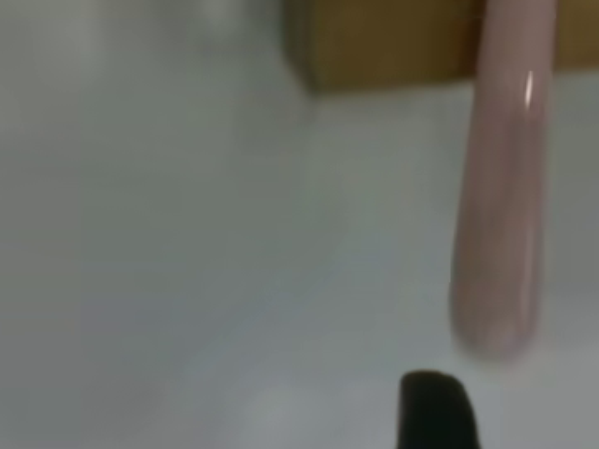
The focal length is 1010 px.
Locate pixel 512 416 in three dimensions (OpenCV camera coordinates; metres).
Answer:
(0.046, 0.042, 0.220)

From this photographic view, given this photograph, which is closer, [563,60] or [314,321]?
[563,60]

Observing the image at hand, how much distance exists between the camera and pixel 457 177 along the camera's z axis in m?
0.20

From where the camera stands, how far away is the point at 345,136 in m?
0.20

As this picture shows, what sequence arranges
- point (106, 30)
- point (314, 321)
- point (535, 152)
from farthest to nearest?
point (314, 321) > point (106, 30) > point (535, 152)

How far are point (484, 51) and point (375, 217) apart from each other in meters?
0.06

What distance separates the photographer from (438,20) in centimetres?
15.9

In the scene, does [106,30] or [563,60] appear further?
[106,30]

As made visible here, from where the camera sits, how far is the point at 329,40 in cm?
15.8

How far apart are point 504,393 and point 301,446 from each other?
4.5 cm

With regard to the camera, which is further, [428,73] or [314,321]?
[314,321]

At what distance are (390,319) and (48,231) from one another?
71 mm

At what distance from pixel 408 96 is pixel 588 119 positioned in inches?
1.46

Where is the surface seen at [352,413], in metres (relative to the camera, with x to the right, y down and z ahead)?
(0.011, 0.040, 0.214)

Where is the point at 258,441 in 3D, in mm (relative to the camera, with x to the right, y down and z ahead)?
(-9, 46, 213)

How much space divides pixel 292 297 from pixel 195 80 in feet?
0.16

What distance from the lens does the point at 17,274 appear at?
0.637 ft

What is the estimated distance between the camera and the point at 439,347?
0.696 feet

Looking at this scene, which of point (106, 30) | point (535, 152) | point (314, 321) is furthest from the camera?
point (314, 321)

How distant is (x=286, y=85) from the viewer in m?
0.19

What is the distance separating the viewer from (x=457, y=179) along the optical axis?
201 millimetres

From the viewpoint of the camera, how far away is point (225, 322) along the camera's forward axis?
203 mm

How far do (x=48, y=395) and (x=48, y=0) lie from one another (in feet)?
0.25
